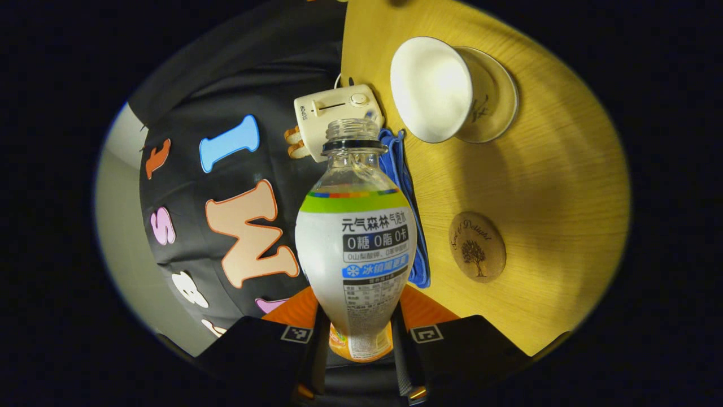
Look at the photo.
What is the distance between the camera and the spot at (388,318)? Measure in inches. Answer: Approx. 3.5 inches
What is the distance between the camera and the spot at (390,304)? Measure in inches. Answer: Approx. 3.2 inches
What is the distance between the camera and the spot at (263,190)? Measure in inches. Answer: Approx. 19.0 inches
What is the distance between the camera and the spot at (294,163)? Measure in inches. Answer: Approx. 19.7 inches
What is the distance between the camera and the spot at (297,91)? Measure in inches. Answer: Approx. 19.4 inches
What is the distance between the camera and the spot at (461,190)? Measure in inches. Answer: Approx. 7.0 inches
